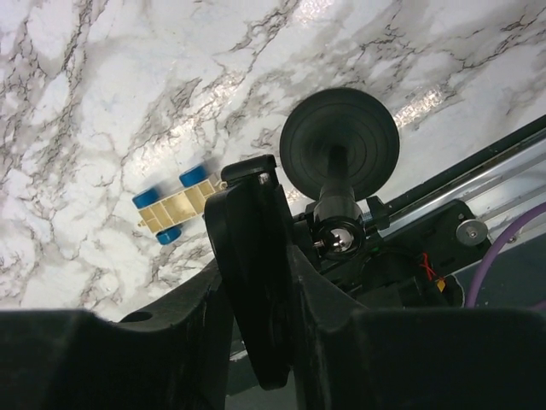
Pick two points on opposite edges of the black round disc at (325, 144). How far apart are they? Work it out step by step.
Physical span ≈ 10.8 cm
Opposite edges: (280, 144), (398, 144)
Apparent span = 398 - 280 = 118 px
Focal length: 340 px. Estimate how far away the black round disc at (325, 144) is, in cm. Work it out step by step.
Distance from the camera = focal length · physical span / apparent span = 340 · 10.8 / 118 = 31.1 cm
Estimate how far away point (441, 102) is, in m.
0.297
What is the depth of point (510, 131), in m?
0.298
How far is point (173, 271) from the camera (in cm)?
42.3
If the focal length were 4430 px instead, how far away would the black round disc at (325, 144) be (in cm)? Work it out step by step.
Distance from the camera = focal length · physical span / apparent span = 4430 · 10.8 / 118 = 405.5 cm
